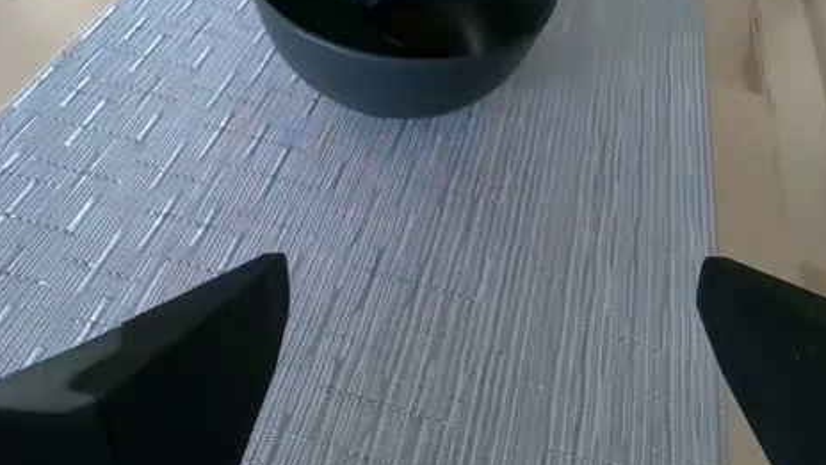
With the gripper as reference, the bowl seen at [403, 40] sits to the left.
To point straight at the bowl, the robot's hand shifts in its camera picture up.
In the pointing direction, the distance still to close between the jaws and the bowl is 25 centimeters.
